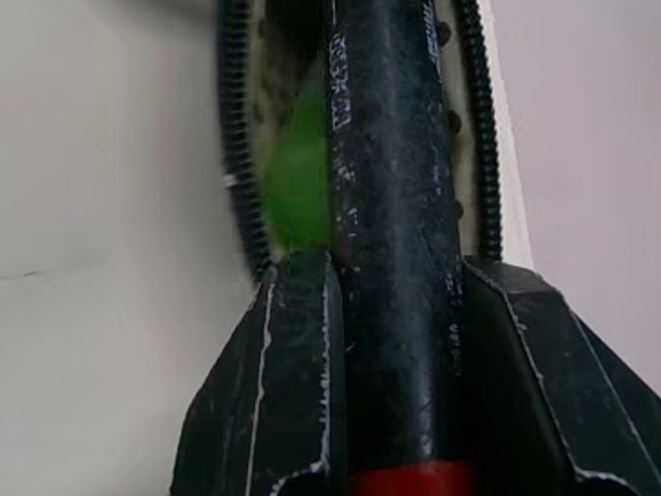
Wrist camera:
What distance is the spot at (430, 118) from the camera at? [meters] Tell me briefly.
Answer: Somewhere near 0.105 m.
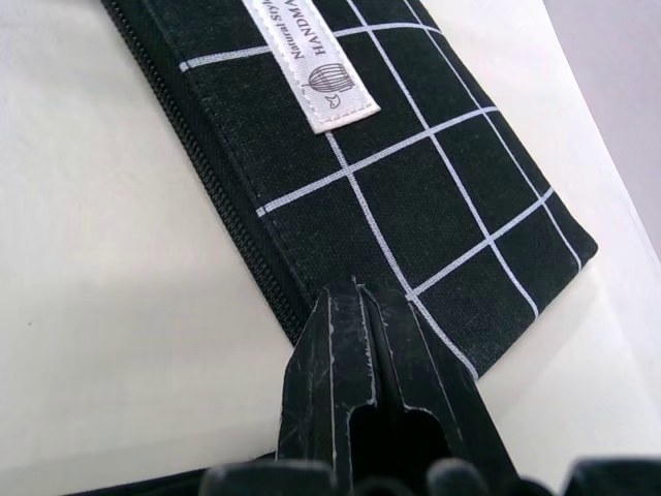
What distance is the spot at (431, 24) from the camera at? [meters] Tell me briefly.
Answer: Somewhere near 0.161 m.
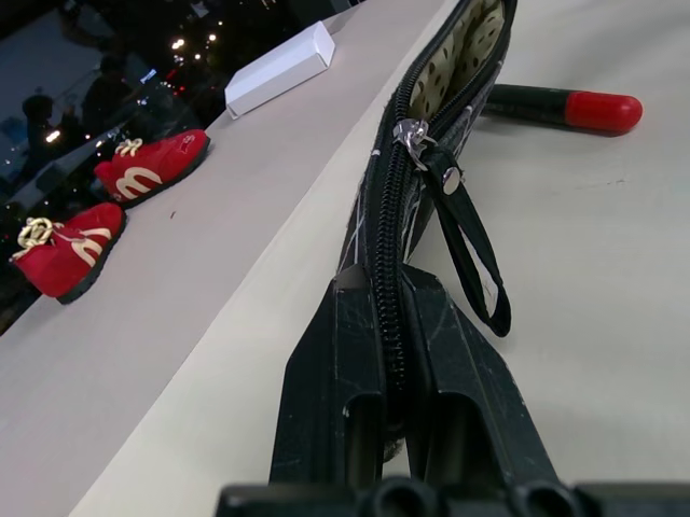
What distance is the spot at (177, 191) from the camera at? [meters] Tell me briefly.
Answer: Somewhere near 0.532 m.
